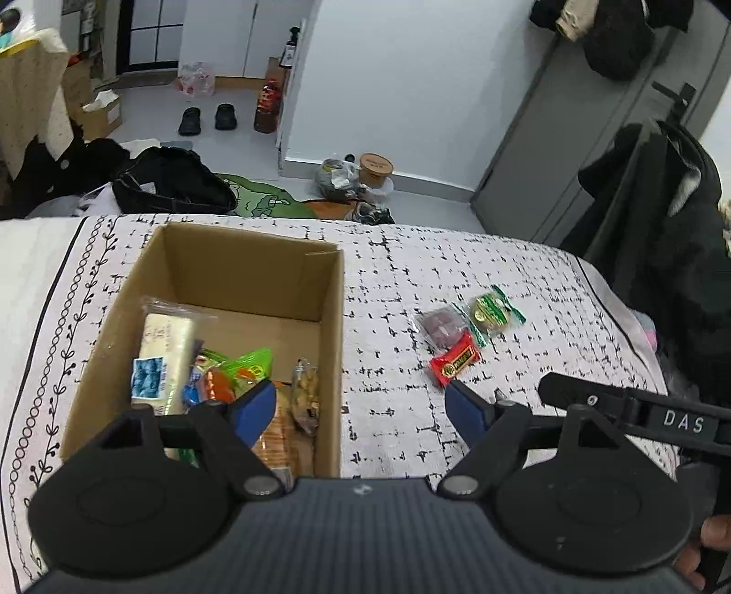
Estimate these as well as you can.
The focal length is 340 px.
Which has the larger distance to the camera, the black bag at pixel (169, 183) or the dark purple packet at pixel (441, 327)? The black bag.
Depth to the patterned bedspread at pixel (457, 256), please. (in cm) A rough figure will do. 46 cm.
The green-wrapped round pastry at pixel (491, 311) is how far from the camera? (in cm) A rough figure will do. 38 cm.
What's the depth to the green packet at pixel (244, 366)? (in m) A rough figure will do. 0.25 m.
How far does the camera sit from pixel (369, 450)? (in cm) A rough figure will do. 27 cm.
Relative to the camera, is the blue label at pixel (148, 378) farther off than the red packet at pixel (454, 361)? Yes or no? No.
